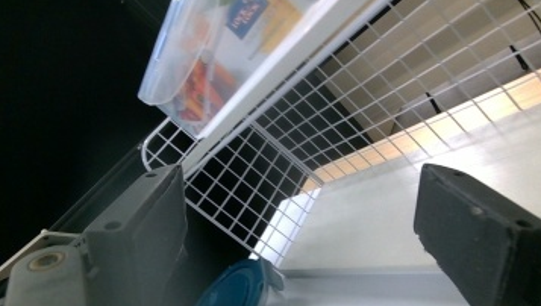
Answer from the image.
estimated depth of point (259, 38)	0.188 m
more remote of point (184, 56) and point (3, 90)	point (3, 90)
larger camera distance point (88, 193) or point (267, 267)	point (88, 193)
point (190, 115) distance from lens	0.282 m
